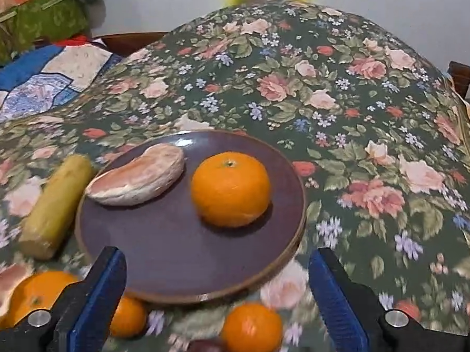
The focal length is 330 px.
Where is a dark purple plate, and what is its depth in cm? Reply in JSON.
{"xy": [182, 260], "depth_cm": 24.4}
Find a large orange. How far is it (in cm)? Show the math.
Location: (229, 187)
Edge pixels: (191, 189), (271, 189)
Size in pixels = 271 − 191 = 80 px
Real size ≈ 6.2 cm
Distance from the camera = focal length × real size / size in pixels = 330 × 6.2 / 80 = 25.6 cm
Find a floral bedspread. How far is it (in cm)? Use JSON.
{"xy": [375, 132], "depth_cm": 34.9}
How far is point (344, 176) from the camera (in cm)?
30.8
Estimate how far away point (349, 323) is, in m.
0.07
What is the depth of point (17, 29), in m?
1.23
